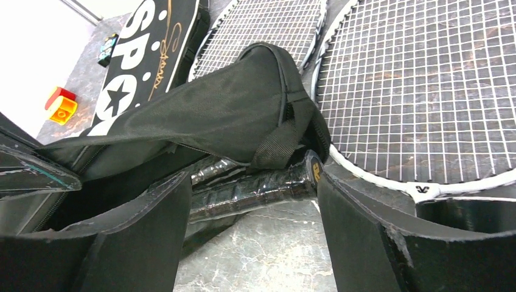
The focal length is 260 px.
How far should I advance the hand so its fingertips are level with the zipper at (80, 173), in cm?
Roughly 3.8 centimeters

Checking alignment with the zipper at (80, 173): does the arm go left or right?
Left

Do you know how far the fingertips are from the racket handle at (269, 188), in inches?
Roughly 0.8 inches

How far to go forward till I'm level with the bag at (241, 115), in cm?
Roughly 3.5 centimeters

